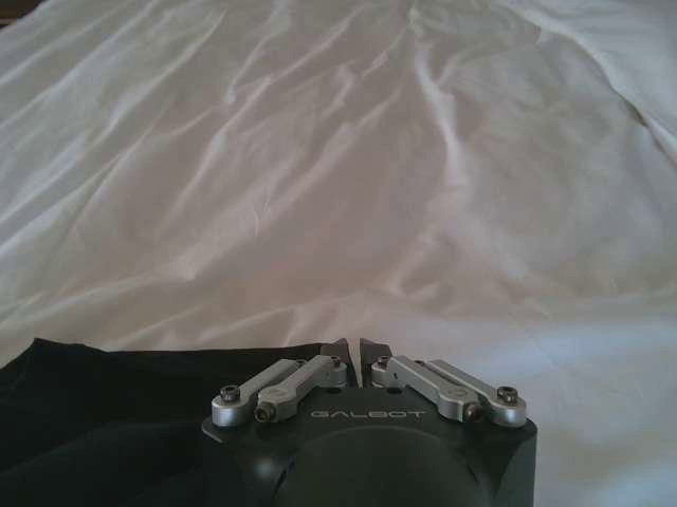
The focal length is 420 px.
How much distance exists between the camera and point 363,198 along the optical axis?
402mm

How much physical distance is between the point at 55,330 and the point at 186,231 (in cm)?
13.1

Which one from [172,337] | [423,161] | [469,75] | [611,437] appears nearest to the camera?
[611,437]

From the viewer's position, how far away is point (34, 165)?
0.47m

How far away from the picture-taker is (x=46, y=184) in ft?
1.45

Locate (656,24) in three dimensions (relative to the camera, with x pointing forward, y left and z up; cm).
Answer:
(53.7, -41.9, 30.2)

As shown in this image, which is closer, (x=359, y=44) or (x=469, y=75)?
(x=469, y=75)

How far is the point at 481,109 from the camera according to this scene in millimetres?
506

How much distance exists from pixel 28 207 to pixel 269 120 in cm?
27.4

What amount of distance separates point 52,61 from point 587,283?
2.768ft

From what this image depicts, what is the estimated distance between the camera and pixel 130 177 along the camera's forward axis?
17.09 inches

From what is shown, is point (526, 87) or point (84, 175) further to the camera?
point (526, 87)

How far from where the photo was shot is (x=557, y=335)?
28.0cm

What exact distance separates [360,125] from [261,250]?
22.4 centimetres

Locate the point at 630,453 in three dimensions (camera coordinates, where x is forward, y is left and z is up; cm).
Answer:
(23.0, -16.6, -11.0)

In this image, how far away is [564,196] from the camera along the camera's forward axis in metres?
0.38

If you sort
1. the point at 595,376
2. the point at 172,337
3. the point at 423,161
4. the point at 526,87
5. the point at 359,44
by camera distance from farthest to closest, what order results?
1. the point at 359,44
2. the point at 526,87
3. the point at 423,161
4. the point at 172,337
5. the point at 595,376

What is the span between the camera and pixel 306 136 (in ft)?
1.56

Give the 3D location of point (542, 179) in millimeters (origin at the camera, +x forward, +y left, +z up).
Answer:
(403, -203, 76)

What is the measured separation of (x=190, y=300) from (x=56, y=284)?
11.9cm

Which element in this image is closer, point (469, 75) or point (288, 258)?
point (288, 258)

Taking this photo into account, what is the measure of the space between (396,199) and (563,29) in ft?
1.63

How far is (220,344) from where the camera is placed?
295mm
